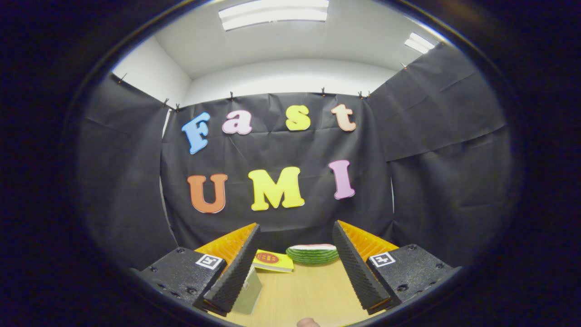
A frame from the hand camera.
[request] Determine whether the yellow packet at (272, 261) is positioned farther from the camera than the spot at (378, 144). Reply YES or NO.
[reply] NO
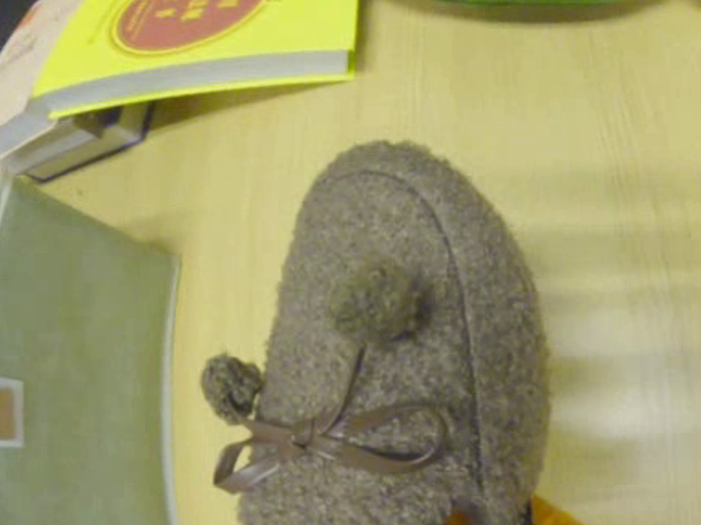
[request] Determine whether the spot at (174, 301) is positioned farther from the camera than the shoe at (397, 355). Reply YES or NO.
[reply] YES
